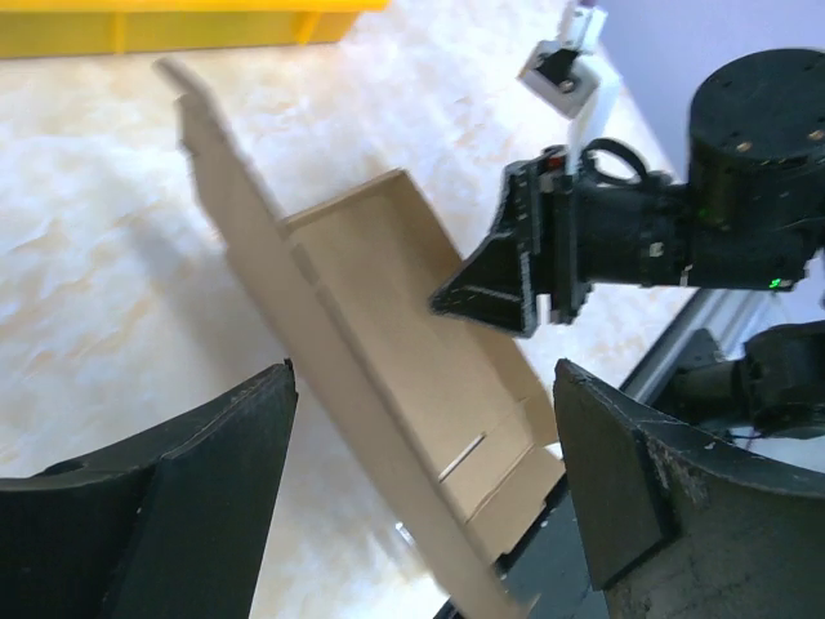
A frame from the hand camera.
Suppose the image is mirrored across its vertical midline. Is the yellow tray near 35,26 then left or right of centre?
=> right
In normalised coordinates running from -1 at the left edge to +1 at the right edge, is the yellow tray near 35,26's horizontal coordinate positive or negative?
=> negative
